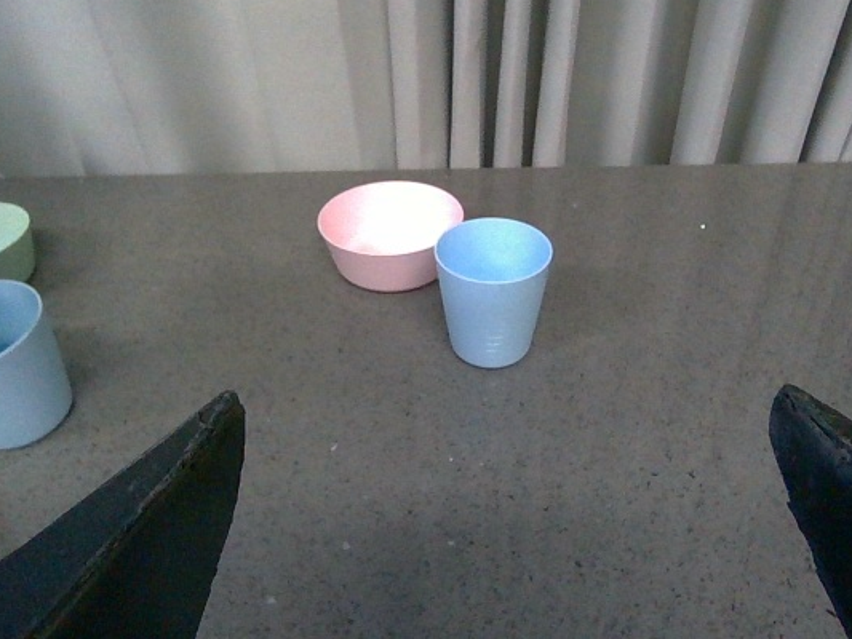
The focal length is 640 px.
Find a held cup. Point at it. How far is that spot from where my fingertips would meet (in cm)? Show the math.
Where the fingertips would meet: at (502, 406), depth ~ 10.0 cm
Held cup: at (3, 366), depth ~ 36.5 cm
Ahead = object depth - fingertip depth = 36.5 - 10.0 = 26.5 cm
Right of the fingertips ~ -26.8 cm
Down from the fingertips ~ 3.7 cm
Distance = sqrt(ahead**2 + right**2 + down**2) = sqrt(26.5**2 + (-26.8)**2 + 3.7**2) = 37.9 cm
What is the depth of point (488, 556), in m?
0.32
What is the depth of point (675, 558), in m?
0.32
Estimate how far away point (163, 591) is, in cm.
7.6
